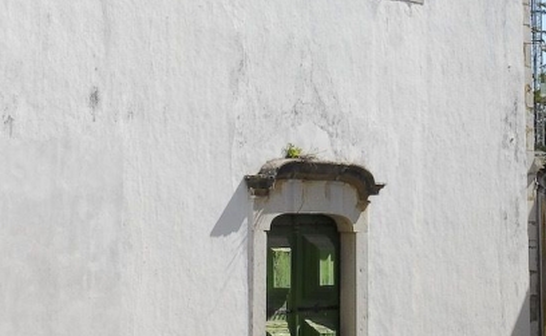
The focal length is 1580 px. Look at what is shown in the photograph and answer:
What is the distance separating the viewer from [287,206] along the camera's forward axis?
1185 cm

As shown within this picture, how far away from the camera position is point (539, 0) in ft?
148

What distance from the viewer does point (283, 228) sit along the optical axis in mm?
12024

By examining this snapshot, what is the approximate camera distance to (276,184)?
38.5 ft

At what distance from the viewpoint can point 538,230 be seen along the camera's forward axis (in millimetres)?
14714

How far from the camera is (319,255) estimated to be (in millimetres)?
12254
